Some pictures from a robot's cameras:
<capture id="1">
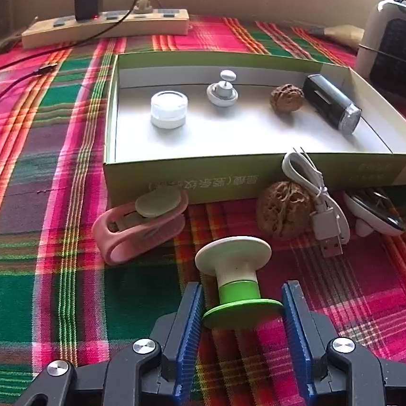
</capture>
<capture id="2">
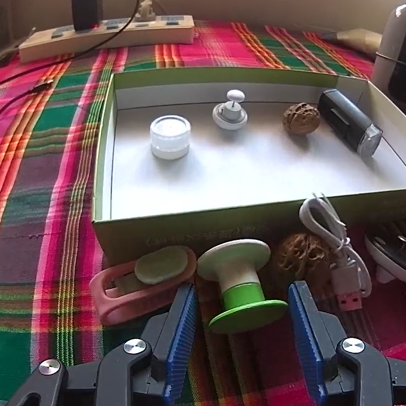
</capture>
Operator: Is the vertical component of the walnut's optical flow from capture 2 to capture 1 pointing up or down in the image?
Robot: Down
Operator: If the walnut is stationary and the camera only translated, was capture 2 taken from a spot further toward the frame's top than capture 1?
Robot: No
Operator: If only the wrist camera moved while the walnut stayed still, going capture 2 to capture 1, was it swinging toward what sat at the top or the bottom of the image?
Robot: The top
